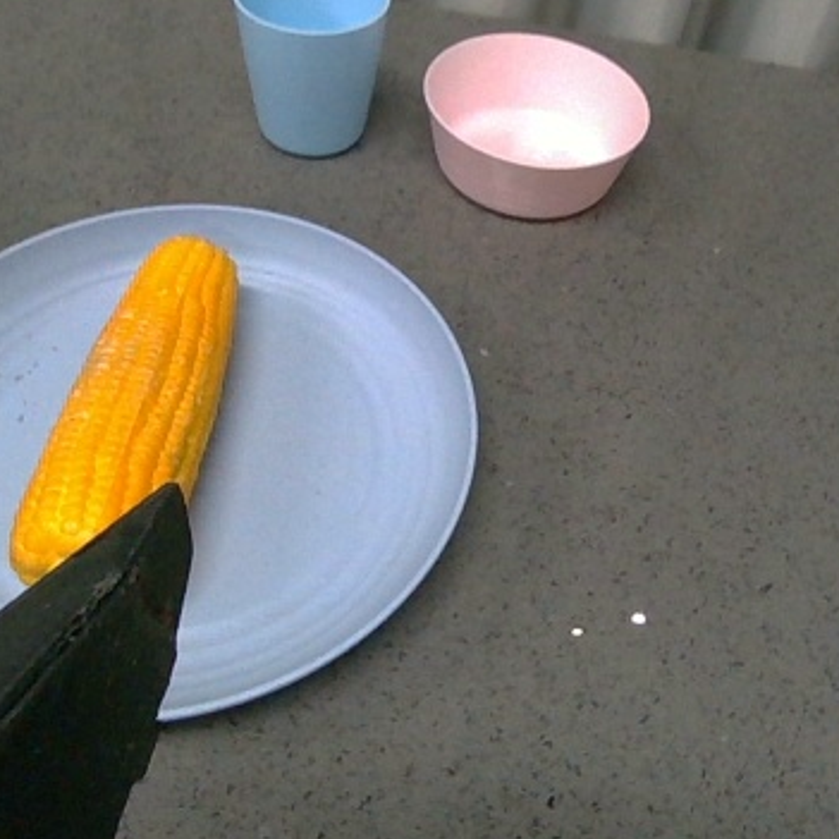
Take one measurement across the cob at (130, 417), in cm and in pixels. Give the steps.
True size: about 4.8 cm
Endpoints: (73, 391), (201, 451)
Size in the image = sqrt((201 - 73)^2 + (451 - 391)^2) = 141 px
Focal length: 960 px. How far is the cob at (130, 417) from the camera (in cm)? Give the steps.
Distance from the camera = focal length * true size / size in the image = 960 * 4.8 / 141 = 32.7 cm
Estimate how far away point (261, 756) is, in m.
0.29
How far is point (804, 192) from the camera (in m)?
0.55
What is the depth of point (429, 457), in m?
0.37
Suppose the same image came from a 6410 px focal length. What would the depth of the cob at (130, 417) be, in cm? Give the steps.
Distance from the camera = focal length * true size / size in the image = 6410 * 4.8 / 141 = 218.2 cm
